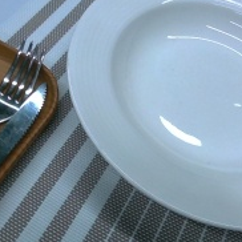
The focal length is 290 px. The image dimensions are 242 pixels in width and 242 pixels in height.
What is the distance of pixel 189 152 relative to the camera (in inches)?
7.82

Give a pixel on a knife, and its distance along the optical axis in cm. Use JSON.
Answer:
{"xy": [16, 129], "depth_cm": 18.9}

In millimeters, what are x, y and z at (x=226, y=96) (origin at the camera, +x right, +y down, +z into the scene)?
(81, -19, 228)

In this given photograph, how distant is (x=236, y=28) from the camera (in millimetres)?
250

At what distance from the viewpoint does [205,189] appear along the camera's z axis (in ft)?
0.55

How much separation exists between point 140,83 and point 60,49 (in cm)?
7.2

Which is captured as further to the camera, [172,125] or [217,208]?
[172,125]

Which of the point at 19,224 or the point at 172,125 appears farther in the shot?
the point at 172,125

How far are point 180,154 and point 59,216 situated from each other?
0.09 metres

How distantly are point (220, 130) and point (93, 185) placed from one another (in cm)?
9.9

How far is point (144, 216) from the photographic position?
18.0 cm

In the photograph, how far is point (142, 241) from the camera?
173 mm

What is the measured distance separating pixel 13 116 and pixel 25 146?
28 mm

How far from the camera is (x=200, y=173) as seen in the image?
0.584 feet

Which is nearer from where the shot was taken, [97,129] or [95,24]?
[97,129]

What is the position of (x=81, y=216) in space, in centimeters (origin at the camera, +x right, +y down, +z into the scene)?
(-2.4, 5.9, 17.4)

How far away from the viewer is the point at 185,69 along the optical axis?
23.4 cm

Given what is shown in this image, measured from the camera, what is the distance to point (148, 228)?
0.18 m

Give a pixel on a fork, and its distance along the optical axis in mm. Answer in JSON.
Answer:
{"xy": [5, 92], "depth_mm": 202}
